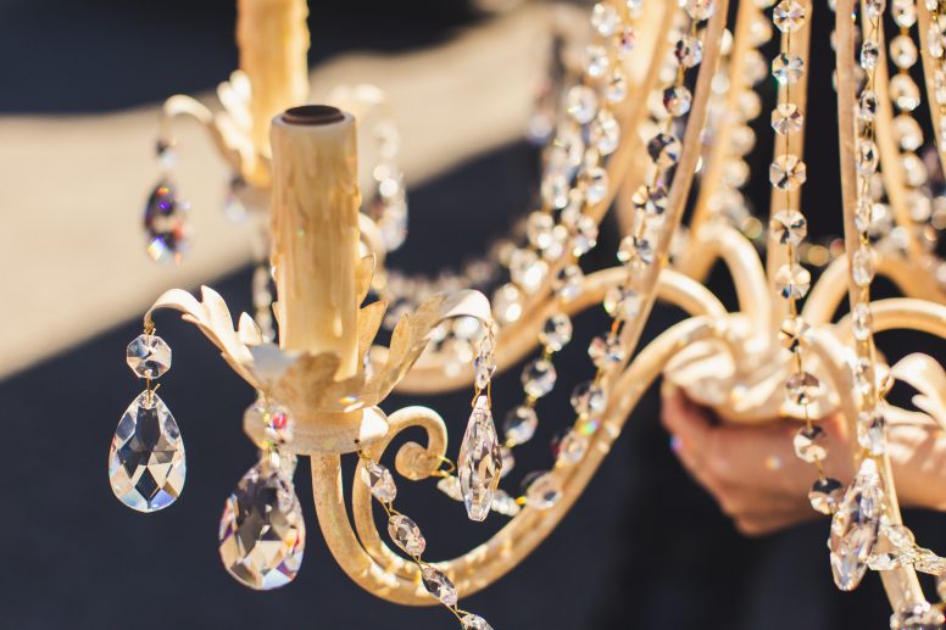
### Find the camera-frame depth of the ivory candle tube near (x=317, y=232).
Approx. 65.8cm.

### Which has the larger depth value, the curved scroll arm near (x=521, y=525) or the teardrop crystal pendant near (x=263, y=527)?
The curved scroll arm.

